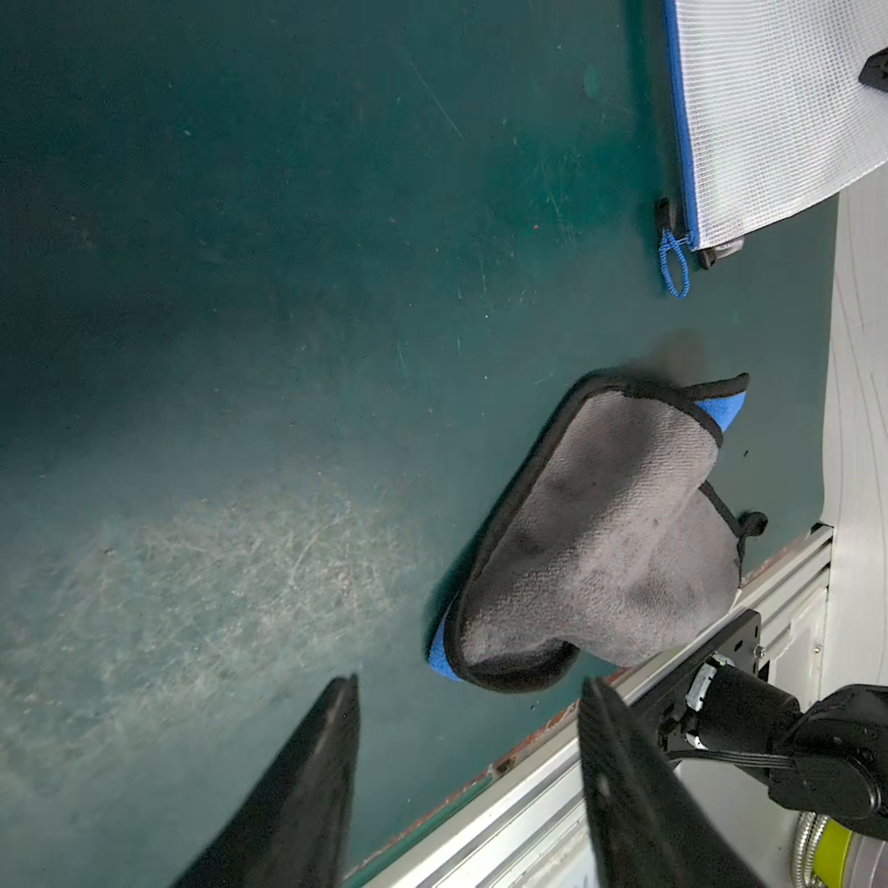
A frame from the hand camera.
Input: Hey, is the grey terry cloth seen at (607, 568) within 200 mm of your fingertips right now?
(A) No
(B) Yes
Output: B
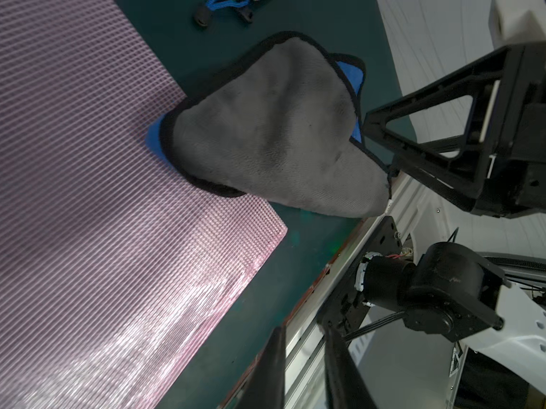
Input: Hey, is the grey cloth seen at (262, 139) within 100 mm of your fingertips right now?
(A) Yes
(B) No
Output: B
